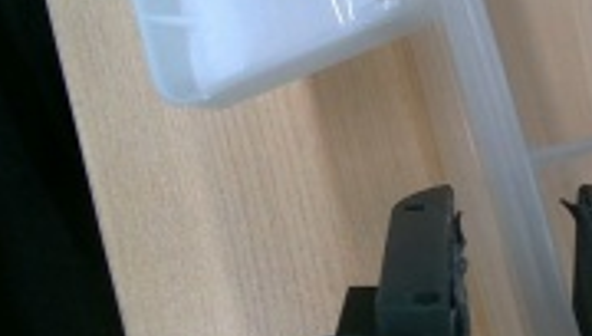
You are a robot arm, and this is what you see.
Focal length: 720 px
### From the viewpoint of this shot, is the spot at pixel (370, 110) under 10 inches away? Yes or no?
Yes

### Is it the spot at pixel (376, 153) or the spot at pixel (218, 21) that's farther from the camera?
The spot at pixel (376, 153)

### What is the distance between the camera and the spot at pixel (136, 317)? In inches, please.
Approximately 7.3 inches

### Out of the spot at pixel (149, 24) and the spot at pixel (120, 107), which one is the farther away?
The spot at pixel (120, 107)

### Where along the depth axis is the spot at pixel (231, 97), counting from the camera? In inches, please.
Approximately 4.7 inches

